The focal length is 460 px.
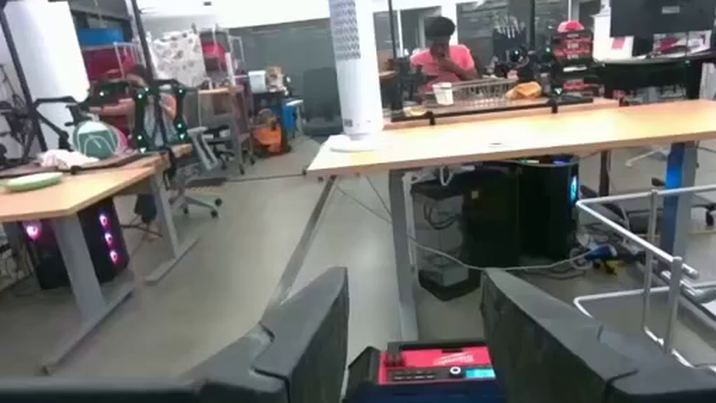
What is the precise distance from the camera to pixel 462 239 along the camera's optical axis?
216.4cm

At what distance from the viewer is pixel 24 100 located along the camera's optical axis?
314.7cm

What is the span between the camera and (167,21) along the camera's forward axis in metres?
4.825

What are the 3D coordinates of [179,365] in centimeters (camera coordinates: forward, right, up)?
(187.7, -73.3, -67.5)

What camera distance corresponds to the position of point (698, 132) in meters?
1.442

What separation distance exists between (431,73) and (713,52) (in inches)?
56.41

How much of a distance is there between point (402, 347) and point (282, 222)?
2368mm

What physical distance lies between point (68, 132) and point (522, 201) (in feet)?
9.564

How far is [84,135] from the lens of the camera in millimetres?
2856

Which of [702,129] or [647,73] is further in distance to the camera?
[647,73]

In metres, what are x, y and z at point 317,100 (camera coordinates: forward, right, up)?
(5.089, -0.438, 1.121)

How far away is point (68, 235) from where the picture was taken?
2168 millimetres

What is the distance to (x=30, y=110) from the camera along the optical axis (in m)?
3.139

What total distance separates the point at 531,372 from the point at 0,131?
385.4 centimetres

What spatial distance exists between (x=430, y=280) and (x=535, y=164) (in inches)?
29.94

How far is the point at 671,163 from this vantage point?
6.109 ft

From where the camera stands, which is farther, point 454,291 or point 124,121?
point 124,121

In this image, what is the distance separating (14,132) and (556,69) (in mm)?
3418

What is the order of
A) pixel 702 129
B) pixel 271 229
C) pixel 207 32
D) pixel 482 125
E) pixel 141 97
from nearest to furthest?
pixel 702 129 < pixel 482 125 < pixel 141 97 < pixel 271 229 < pixel 207 32

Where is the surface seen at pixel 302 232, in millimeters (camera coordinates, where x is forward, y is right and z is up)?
(3195, -383, -216)

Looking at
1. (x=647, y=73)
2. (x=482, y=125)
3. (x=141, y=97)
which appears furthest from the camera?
(x=141, y=97)

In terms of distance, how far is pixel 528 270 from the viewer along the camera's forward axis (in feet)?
7.482

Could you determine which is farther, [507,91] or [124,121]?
[124,121]
